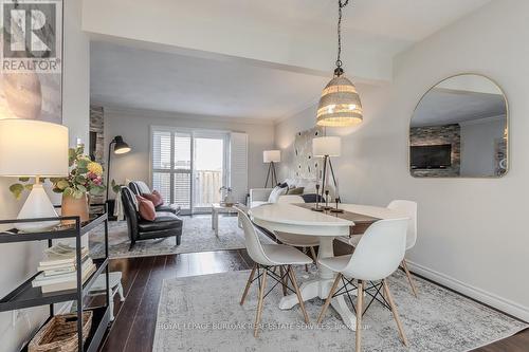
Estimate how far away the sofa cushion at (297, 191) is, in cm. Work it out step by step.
Opposite edges: (287, 191), (303, 191)
Actual span ≈ 29.6 cm
Span in pixels = 303 - 287 = 16 px
Focal length ≈ 250 px
Distance = focal length * actual span / span in pixels = 250 * 29.6 / 16 = 462.5 cm
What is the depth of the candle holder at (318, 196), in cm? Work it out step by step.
Opposite edges: (318, 184), (318, 211)
Actual span ≈ 25.5 cm
Span in pixels = 211 - 184 = 27 px
Distance = focal length * actual span / span in pixels = 250 * 25.5 / 27 = 236.1 cm
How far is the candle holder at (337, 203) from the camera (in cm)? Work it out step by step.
Opposite edges: (337, 197), (337, 212)
Actual span ≈ 14.0 cm
Span in pixels = 212 - 197 = 15 px
Distance = focal length * actual span / span in pixels = 250 * 14.0 / 15 = 233.3 cm
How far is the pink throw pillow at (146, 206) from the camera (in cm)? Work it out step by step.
Opposite edges: (144, 197), (148, 220)
Actual span ≈ 33.2 cm
Span in pixels = sqrt((148 - 144)^2 + (220 - 197)^2) = 23 px
Distance = focal length * actual span / span in pixels = 250 * 33.2 / 23 = 360.9 cm
